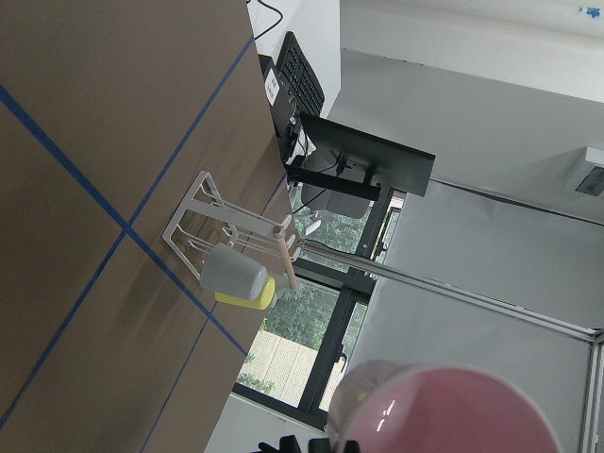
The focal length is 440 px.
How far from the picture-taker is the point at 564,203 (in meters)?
2.708

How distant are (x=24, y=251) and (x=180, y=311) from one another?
38.9 cm

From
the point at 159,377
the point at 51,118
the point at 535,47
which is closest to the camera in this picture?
the point at 51,118

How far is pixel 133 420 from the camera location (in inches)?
29.76

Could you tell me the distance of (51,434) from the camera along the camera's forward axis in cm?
56.2

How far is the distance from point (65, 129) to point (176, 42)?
203 mm

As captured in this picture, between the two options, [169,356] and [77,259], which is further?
[169,356]

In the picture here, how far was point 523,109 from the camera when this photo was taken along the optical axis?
7.219 ft

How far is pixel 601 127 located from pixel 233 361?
6.784 ft

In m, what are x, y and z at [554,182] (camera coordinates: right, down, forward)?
(1.484, -0.273, 2.579)

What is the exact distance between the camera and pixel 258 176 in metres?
0.960

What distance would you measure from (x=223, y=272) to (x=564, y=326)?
103.2 cm

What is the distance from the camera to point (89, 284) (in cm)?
54.7

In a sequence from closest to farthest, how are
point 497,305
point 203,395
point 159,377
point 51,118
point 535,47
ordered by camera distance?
point 51,118, point 159,377, point 203,395, point 497,305, point 535,47

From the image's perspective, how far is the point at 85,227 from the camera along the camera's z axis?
0.513 metres

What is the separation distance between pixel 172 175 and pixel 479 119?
2131mm

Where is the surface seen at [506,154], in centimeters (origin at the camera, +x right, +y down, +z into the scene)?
(117.1, -42.9, 252.0)

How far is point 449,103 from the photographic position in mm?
2346

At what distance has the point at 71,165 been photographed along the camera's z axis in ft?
1.530

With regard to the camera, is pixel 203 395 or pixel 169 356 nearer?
pixel 169 356

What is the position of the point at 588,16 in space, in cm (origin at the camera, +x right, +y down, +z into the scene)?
(133.1, -99.0, 202.5)

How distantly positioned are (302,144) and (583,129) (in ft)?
5.155

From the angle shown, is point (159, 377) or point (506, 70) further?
point (506, 70)
